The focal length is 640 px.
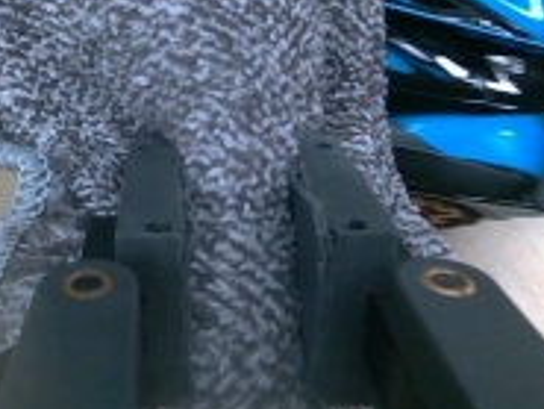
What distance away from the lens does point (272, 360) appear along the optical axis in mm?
86

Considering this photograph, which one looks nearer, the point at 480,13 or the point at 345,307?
the point at 345,307

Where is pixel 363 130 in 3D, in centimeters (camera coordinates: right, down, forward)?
(1.4, -1.2, 10.5)

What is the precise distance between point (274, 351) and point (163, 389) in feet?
0.063

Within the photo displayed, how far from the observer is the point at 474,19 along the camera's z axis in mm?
137

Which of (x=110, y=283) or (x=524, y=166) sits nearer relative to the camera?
(x=110, y=283)

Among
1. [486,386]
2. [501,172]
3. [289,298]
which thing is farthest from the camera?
[501,172]

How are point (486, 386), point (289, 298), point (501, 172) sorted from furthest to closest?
point (501, 172) > point (289, 298) > point (486, 386)

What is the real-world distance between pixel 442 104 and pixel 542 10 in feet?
0.097

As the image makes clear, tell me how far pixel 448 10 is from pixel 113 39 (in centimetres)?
7.9

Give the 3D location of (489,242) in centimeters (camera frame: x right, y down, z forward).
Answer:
(5.0, 0.8, 15.9)

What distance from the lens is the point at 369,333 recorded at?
7.8 cm

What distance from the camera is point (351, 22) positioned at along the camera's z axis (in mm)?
105

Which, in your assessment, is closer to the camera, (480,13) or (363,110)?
(363,110)

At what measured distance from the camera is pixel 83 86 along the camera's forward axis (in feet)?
0.288

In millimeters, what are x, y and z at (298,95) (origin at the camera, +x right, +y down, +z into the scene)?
(4, -16, 94)

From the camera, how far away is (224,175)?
3.50 inches

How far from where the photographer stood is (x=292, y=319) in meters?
0.088

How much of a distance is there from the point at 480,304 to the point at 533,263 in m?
0.098

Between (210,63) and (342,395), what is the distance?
1.82 inches

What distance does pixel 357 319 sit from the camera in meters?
0.078

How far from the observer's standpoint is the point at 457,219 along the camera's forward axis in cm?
14.1
